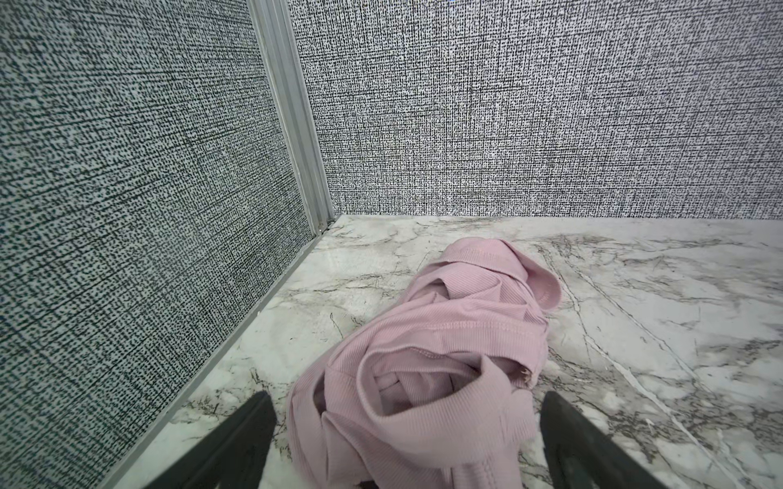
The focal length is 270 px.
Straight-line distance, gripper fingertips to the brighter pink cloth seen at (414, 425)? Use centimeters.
7.1 cm
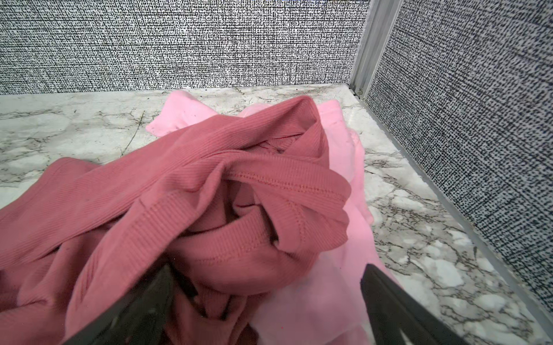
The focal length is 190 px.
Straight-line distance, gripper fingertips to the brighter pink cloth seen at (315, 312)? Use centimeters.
4.5 cm
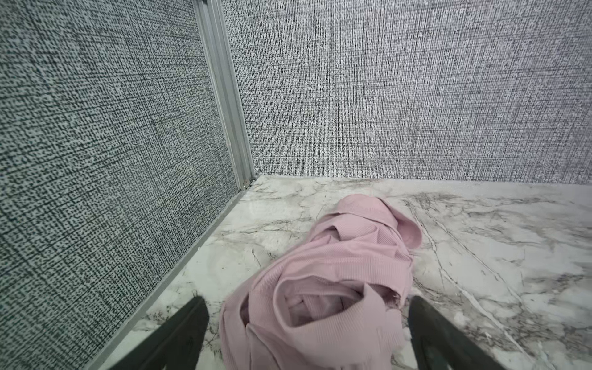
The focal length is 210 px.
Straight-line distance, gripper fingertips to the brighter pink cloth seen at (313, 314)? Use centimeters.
12.2 cm
